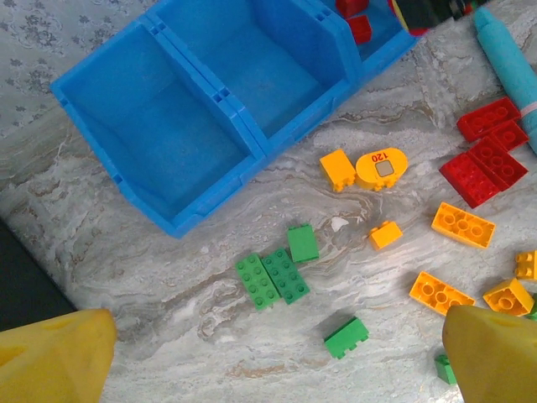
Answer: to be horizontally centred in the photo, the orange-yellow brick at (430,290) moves left.
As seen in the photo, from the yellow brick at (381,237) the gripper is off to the left.
